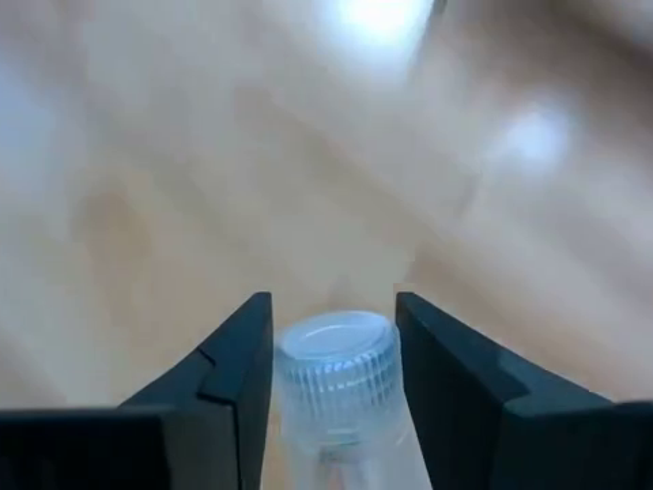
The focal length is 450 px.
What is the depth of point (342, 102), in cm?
25.6
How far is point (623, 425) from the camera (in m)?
0.042
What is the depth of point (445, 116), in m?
0.255
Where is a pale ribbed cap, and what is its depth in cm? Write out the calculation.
Location: (338, 349)
Endpoints: (332, 313), (345, 441)
Size in the image = sqrt((345 - 332)**2 + (441 - 313)**2) = 129 px
True size ~ 2.9 cm
Distance from the camera = focal length * true size / size in the image = 450 * 2.9 / 129 = 10.1 cm
